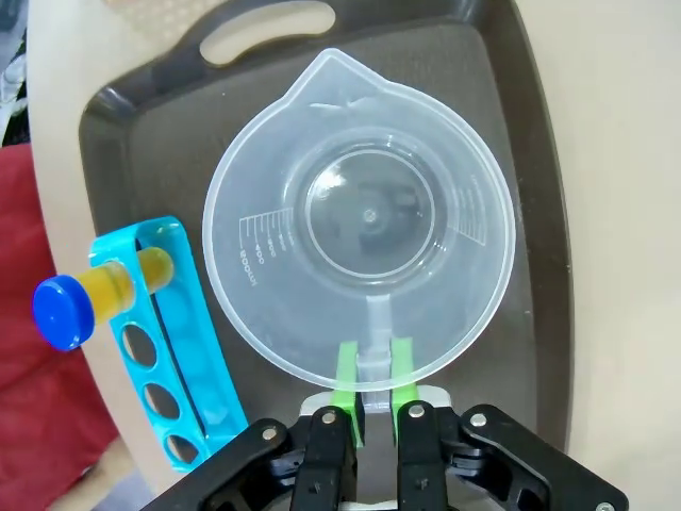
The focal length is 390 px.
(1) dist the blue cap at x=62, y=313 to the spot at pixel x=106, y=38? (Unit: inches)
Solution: 8.6
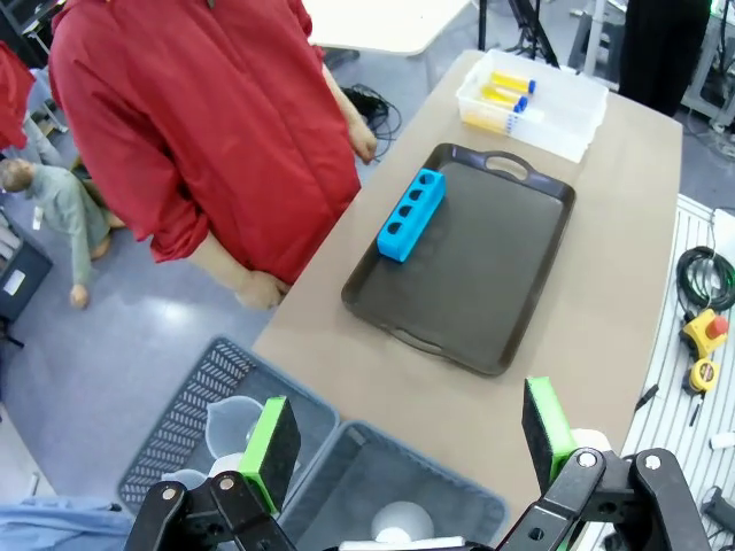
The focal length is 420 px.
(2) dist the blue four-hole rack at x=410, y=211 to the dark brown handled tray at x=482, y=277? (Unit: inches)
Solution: 6.4
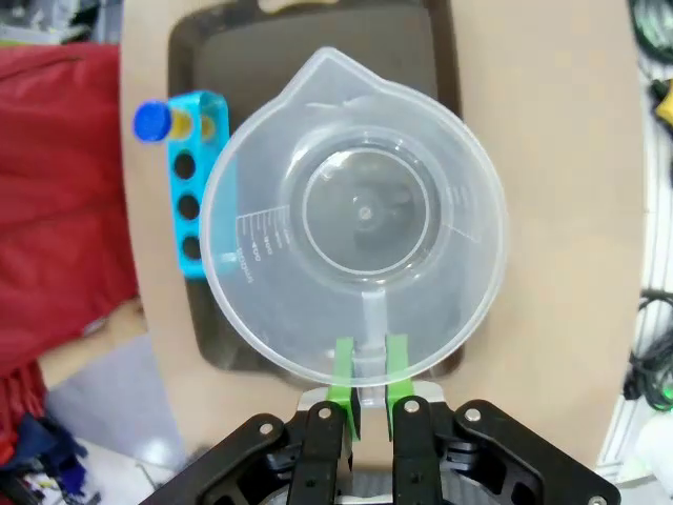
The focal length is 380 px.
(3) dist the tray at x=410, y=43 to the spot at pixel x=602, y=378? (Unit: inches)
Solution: 16.7
